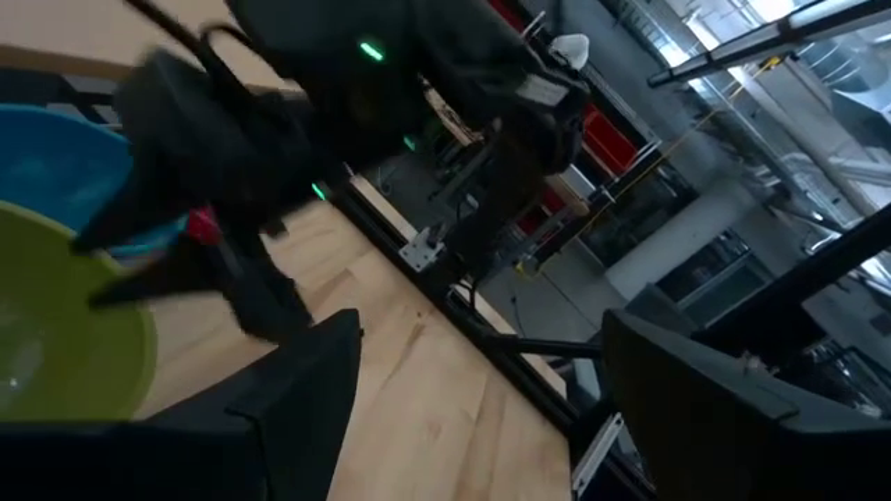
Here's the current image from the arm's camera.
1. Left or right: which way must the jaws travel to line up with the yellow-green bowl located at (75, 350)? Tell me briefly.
From the hand's current position, the yellow-green bowl located at (75, 350) is to the left.
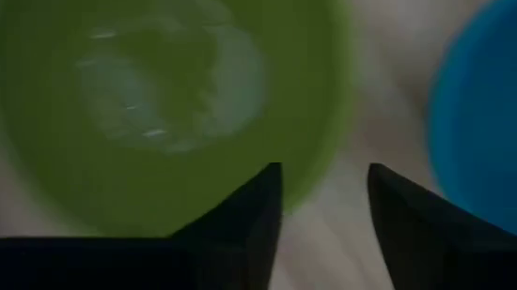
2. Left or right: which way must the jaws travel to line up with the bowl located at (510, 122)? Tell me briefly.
From the hand's current position, the bowl located at (510, 122) is to the right.
